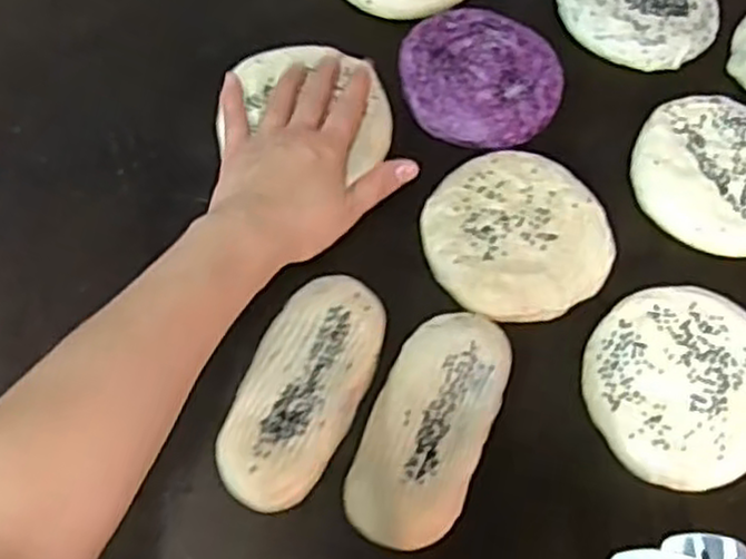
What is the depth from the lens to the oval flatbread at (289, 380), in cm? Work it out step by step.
Opposite edges: (354, 279), (247, 507)
Real size parallel to the image plane ≈ 15.3 cm
Size in pixels = √((354 - 247)² + (507 - 279)²) = 252 px
Focal length ≈ 800 px
Distance = focal length × real size / size in pixels = 800 × 15.3 / 252 = 48.6 cm
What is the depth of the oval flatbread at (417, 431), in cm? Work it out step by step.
Opposite edges: (471, 313), (384, 546)
Real size parallel to the image plane ≈ 14.9 cm
Size in pixels = √((471 - 384)² + (546 - 313)²) = 249 px
Distance = focal length × real size / size in pixels = 800 × 14.9 / 249 = 47.9 cm
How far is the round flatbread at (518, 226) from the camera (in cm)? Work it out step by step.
Opposite edges: (419, 233), (613, 233)
Real size parallel to the image plane ≈ 12.9 cm
Size in pixels = 613 - 419 = 194 px
Distance = focal length × real size / size in pixels = 800 × 12.9 / 194 = 53.2 cm
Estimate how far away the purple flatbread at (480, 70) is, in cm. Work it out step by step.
Opposite edges: (399, 78), (563, 78)
Real size parallel to the image plane ≈ 12.1 cm
Size in pixels = 563 - 399 = 164 px
Distance = focal length × real size / size in pixels = 800 × 12.1 / 164 = 59.0 cm
